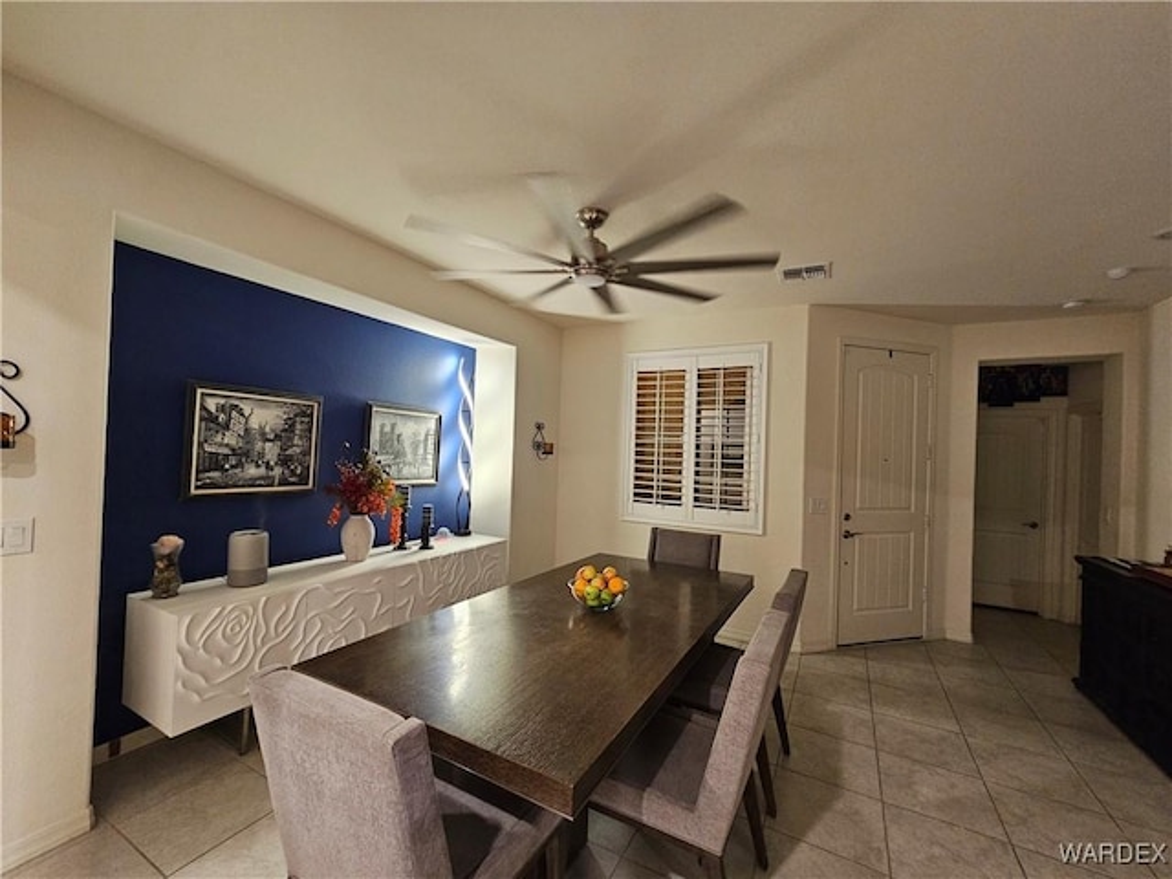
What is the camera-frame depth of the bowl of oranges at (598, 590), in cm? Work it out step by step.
Edges: (567, 585), (629, 585)
Actual size across the line of sight ≈ 26.8 cm
Size in the image = 629 − 567 = 62 px
Focal length ≈ 490 px
Depth = focal length × actual size / size in the image = 490 × 26.8 / 62 = 211.8 cm
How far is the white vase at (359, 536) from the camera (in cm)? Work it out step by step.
Edges: (357, 514), (357, 563)
Actual size across the line of sight ≈ 29.2 cm
Size in the image = 563 − 514 = 49 px
Depth = focal length × actual size / size in the image = 490 × 29.2 / 49 = 292.0 cm
